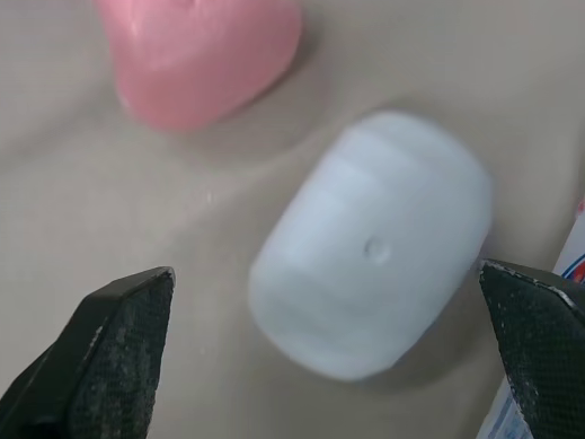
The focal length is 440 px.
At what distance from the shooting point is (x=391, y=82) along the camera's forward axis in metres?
0.120

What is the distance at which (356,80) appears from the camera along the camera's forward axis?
0.394 ft

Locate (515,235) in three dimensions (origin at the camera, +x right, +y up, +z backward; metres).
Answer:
(0.058, -0.004, -0.114)

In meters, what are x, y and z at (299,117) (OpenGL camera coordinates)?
(0.002, 0.027, -0.120)

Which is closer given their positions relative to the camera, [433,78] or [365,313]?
[365,313]

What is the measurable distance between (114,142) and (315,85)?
2.22 inches

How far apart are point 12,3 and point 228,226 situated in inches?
3.34

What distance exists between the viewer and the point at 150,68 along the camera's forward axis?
0.097 m

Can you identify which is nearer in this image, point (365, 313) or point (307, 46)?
point (365, 313)

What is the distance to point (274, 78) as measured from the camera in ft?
0.370

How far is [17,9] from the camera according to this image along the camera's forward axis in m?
0.121

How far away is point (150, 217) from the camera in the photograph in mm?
119

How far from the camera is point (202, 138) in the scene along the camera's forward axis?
120mm

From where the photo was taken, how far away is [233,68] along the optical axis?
0.099 m

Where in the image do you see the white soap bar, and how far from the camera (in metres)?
(374, 261), 0.089 metres

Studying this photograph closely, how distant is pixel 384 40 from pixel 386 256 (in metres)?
0.064

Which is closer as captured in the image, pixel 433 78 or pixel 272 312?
pixel 272 312

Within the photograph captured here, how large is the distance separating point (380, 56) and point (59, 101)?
88 mm
